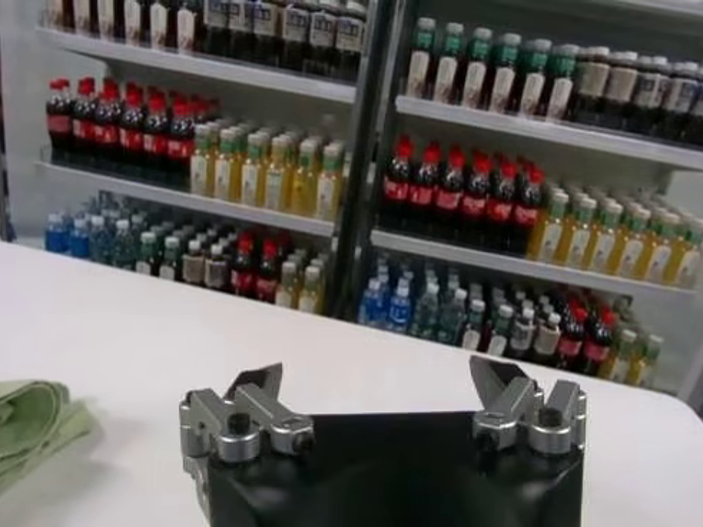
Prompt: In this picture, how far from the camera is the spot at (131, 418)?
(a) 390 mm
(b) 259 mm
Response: (a)

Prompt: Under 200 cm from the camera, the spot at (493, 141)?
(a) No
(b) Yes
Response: (b)

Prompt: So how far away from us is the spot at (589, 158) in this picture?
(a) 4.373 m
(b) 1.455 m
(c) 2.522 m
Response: (b)

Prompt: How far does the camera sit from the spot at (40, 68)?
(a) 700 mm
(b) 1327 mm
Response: (b)

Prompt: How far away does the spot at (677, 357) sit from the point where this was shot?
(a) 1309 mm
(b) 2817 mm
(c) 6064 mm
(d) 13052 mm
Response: (a)

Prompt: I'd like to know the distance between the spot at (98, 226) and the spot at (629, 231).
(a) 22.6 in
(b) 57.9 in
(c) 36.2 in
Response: (b)

